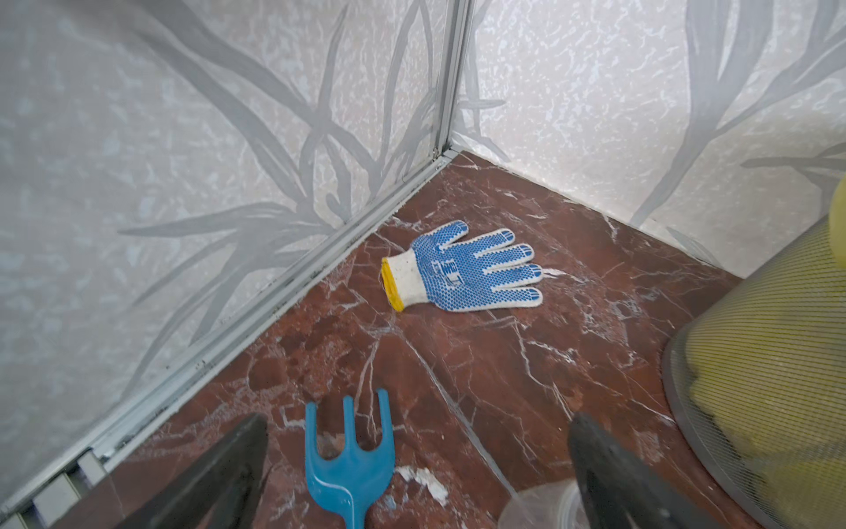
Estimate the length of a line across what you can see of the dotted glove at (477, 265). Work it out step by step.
Real size: about 21.2 cm
Endpoints: (381, 267), (536, 264)
Size in pixels = sqrt((536 - 381)^2 + (267 - 264)^2) = 155 px
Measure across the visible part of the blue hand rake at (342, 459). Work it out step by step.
Real size: about 7.1 cm
Endpoints: (305, 462), (395, 457)
Size in pixels = sqrt((395 - 305)^2 + (462 - 457)^2) = 90 px
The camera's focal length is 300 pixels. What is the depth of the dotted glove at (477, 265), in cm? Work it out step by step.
Depth = focal length * real size / size in pixels = 300 * 21.2 / 155 = 41.0 cm
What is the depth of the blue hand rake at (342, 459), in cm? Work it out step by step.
Depth = focal length * real size / size in pixels = 300 * 7.1 / 90 = 23.7 cm
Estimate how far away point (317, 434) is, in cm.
26.8
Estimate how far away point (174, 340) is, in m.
0.332
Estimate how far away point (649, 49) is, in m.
0.391
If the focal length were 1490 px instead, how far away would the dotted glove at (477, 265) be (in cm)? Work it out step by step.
Depth = focal length * real size / size in pixels = 1490 * 21.2 / 155 = 203.8 cm
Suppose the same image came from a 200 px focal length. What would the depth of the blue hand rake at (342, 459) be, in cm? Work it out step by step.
Depth = focal length * real size / size in pixels = 200 * 7.1 / 90 = 15.8 cm
